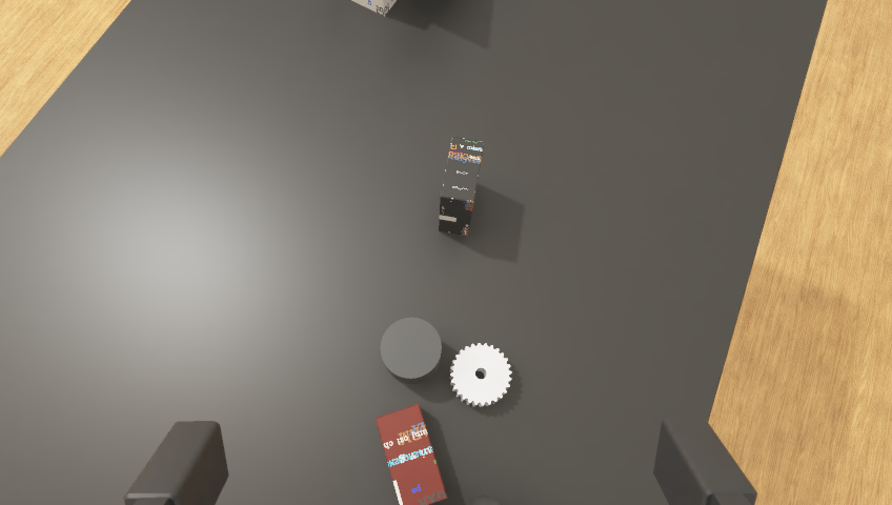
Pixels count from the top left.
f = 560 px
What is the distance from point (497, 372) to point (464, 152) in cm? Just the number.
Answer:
16.3
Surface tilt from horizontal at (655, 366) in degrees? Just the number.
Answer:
0
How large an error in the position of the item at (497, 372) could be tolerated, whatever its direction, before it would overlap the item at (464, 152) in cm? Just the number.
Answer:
9.2
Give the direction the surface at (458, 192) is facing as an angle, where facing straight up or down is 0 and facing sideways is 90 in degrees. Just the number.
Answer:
0
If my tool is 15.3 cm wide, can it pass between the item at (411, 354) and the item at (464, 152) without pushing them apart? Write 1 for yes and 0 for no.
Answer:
0
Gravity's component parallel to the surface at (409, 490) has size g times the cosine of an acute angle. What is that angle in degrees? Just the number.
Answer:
90
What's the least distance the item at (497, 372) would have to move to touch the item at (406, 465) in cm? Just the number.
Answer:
2.7
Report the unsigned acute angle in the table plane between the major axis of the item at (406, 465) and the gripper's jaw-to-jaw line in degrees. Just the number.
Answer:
72
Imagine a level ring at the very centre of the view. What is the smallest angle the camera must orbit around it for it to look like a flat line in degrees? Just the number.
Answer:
71
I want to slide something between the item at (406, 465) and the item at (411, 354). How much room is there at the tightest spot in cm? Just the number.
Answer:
1.7
